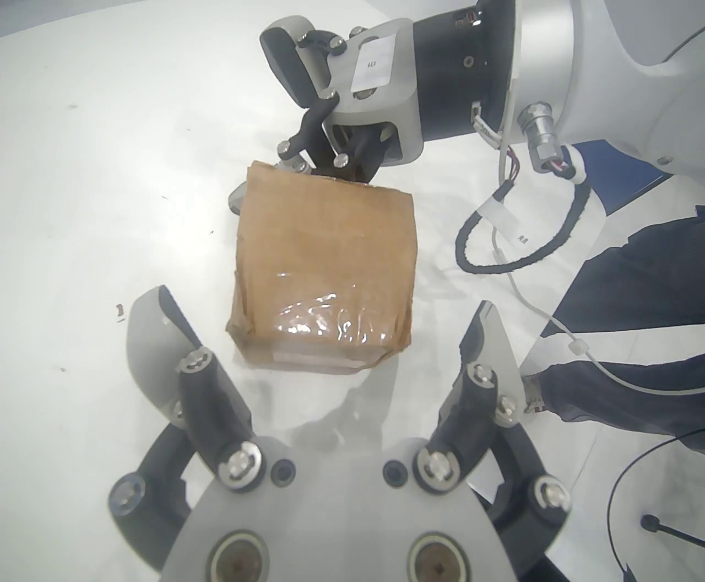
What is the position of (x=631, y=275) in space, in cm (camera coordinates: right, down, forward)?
(59.4, -3.0, 50.2)

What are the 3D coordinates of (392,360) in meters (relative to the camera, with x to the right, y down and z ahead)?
(0.035, 0.049, 0.186)

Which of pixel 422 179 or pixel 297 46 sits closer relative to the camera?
pixel 297 46

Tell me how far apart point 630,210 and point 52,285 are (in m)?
2.749

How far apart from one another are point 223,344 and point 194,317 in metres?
0.026

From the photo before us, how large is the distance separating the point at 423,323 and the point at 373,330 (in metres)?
0.115

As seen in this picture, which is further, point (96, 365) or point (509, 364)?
point (96, 365)

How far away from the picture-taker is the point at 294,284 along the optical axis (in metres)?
0.099

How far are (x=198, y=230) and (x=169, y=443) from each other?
0.157 m

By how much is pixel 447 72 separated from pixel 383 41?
0.143ft

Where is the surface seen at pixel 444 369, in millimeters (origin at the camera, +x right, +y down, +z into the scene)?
(75, 58, 193)

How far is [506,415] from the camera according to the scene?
0.079 m

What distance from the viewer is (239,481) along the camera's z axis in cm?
5.4

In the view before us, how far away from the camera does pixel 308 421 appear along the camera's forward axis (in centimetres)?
15.9

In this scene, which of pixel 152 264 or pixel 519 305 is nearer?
pixel 152 264

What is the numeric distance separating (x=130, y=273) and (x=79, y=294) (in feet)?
0.105

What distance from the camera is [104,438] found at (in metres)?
0.133

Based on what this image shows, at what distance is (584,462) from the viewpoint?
2.798ft

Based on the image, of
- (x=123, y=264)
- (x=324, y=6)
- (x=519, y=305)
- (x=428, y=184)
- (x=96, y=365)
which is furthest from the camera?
(x=324, y=6)

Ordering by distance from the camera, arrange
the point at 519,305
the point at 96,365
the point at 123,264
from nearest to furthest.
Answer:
the point at 96,365, the point at 123,264, the point at 519,305

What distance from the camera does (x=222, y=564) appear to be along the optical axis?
4.5cm

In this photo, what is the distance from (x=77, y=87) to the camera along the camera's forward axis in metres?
0.220

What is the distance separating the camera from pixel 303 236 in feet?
0.350
